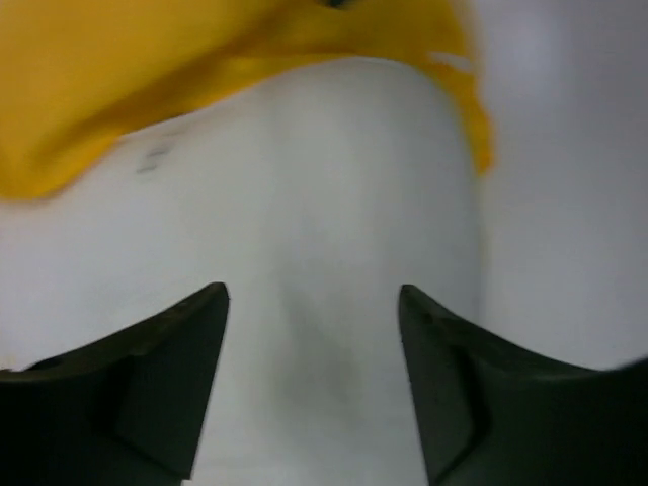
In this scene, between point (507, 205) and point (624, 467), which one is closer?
point (624, 467)

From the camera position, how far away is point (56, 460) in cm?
6.1

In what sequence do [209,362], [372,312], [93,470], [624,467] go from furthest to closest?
[372,312] → [209,362] → [93,470] → [624,467]

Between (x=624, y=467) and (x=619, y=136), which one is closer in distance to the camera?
(x=624, y=467)

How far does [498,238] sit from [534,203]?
0.035 metres

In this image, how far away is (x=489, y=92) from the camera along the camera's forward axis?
0.275m

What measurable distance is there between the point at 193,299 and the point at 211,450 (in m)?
0.192

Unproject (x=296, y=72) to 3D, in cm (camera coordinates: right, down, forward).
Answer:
(-1.8, -10.2, 22.8)

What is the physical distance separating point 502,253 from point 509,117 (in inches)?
3.88

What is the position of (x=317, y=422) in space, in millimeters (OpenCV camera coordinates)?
(-6, 114, 257)

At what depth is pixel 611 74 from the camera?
266mm

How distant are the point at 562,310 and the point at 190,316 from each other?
0.295 m

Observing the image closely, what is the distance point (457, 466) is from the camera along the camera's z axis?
0.083m

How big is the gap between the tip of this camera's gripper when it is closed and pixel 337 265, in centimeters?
9.2

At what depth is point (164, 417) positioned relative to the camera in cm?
9.3

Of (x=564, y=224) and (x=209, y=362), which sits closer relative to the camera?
(x=209, y=362)

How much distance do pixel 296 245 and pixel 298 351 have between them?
0.224 feet

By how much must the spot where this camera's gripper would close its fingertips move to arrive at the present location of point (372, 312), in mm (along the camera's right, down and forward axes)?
(34, 23, 94)

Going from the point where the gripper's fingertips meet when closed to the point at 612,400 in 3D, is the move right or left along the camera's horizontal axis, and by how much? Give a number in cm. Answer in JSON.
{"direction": "right", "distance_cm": 3.6}

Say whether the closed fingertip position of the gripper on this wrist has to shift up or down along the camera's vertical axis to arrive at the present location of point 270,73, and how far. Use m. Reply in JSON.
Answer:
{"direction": "up", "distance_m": 0.119}

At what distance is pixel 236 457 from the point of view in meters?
0.266

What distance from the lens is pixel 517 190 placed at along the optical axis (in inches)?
11.32

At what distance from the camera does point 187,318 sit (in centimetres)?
10.8

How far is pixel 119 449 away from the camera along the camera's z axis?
2.90 inches

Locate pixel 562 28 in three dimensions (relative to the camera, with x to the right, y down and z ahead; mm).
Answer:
(159, -148, 263)

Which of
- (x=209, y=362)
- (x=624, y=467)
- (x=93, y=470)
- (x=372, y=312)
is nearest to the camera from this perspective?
(x=624, y=467)

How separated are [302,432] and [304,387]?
3.1cm
